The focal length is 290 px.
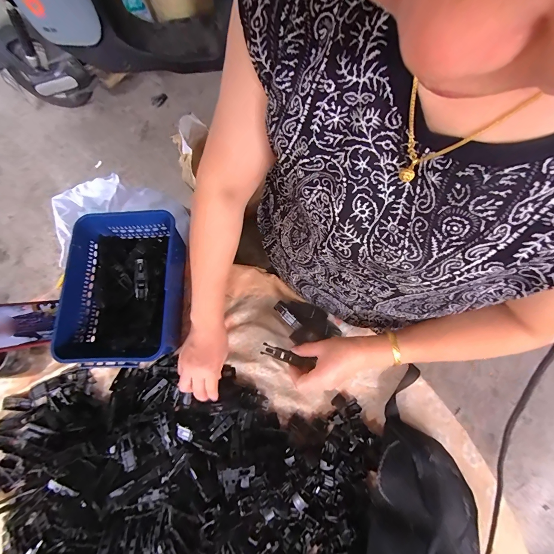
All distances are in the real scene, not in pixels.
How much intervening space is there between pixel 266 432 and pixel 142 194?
0.680 metres

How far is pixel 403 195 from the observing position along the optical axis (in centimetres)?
23.7

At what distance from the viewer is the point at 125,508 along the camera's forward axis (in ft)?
1.423

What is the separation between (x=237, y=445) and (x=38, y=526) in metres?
0.312

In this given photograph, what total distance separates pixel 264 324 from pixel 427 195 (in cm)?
36.5

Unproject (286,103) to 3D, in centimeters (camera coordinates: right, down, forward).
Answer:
(0.8, -13.8, 23.2)

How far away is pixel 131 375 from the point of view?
50.2 cm

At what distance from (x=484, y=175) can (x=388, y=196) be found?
0.215 feet

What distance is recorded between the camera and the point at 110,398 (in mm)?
495

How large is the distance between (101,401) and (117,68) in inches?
55.16

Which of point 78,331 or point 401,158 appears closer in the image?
point 401,158

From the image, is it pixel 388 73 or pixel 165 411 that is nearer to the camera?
pixel 388 73

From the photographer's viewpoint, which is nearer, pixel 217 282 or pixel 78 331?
pixel 217 282

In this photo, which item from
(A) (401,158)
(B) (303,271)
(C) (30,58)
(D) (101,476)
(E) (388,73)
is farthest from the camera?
(C) (30,58)

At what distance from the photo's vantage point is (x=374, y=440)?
457 mm

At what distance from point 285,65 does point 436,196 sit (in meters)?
0.150

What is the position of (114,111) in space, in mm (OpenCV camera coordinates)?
(-840, -853, 1494)

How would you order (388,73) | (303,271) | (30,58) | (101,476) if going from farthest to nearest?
(30,58) > (101,476) > (303,271) > (388,73)

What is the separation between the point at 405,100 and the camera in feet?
0.636

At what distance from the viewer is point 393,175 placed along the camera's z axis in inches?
9.13

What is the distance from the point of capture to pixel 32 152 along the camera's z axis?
140.2 centimetres

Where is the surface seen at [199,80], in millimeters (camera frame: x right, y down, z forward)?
(-407, -1026, 1516)

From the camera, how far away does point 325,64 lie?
0.660ft
